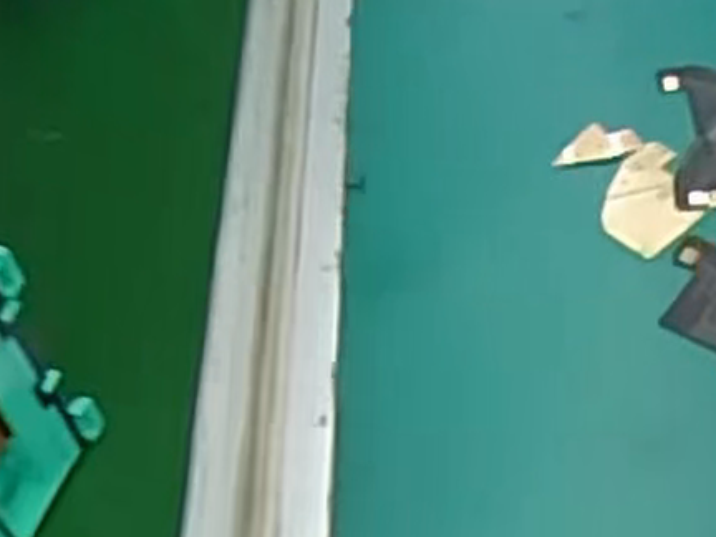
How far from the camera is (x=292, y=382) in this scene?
13.42 inches

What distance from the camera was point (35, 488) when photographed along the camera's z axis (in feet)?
1.09

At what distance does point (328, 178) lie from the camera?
0.39 m

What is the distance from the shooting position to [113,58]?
0.49 meters

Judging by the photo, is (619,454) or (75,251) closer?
(619,454)

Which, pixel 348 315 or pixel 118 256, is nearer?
pixel 348 315

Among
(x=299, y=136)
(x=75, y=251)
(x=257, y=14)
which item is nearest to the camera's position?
(x=299, y=136)

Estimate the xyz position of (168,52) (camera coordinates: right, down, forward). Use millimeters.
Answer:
(-71, -82, 499)

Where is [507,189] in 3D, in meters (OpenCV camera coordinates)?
(0.045, -0.024, 0.382)

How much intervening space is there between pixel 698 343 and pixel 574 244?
1.99 inches

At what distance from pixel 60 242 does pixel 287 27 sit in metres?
0.14

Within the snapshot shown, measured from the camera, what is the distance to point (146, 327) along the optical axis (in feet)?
1.78

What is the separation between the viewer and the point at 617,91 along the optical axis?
1.314 feet

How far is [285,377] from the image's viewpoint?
0.34m

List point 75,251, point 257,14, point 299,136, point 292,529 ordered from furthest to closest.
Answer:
point 75,251
point 257,14
point 299,136
point 292,529

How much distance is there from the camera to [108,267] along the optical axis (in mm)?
529

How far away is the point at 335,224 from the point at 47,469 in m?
0.11

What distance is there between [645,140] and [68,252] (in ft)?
0.82

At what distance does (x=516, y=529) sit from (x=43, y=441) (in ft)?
0.40

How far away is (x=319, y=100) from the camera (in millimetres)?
418

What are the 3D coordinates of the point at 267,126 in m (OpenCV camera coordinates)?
(-0.028, -0.045, 0.414)

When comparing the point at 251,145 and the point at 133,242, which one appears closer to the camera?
the point at 251,145

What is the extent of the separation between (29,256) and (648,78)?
26.1 centimetres
